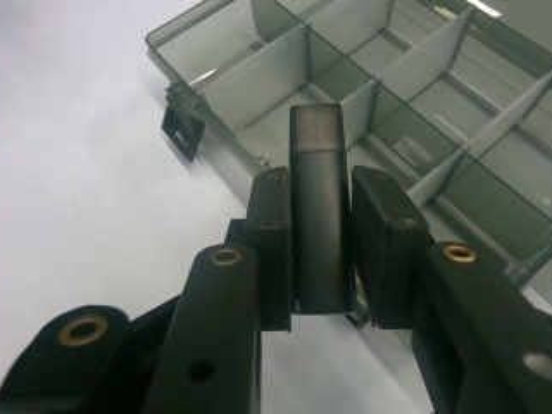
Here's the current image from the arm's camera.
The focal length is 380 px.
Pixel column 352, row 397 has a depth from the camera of 148mm.
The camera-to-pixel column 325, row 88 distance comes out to 204mm.
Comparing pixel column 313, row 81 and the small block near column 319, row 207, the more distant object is pixel column 313, row 81.
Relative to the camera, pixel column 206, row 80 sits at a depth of 223mm.
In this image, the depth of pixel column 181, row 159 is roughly 206mm.
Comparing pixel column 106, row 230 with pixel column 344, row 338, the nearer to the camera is pixel column 344, row 338.
